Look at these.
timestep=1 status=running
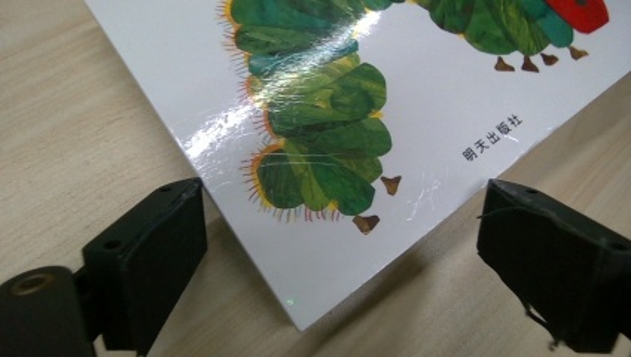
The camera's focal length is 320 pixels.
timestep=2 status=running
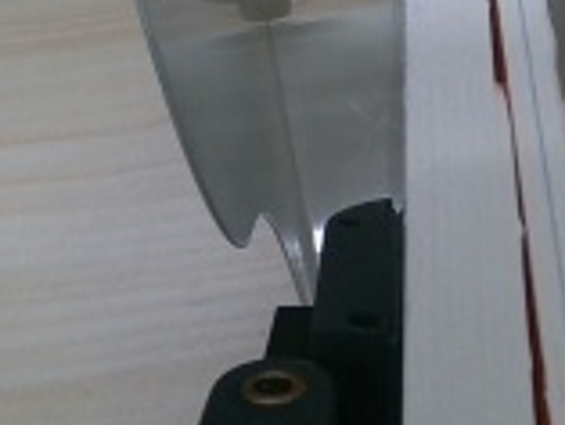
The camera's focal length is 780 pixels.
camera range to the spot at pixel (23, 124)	25.7 cm
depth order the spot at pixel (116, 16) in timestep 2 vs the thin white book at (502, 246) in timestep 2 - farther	the spot at pixel (116, 16) in timestep 2
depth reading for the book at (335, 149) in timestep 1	9.4 cm
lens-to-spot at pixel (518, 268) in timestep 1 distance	7.6 cm
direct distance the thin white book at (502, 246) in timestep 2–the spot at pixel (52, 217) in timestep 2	18.7 cm
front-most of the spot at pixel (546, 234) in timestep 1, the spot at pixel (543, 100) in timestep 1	the spot at pixel (546, 234) in timestep 1
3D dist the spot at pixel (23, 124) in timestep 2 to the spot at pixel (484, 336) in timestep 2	21.4 cm
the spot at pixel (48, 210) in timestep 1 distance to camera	10.0 cm
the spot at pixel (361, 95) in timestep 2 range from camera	24.5 cm
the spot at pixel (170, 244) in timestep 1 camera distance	7.2 cm
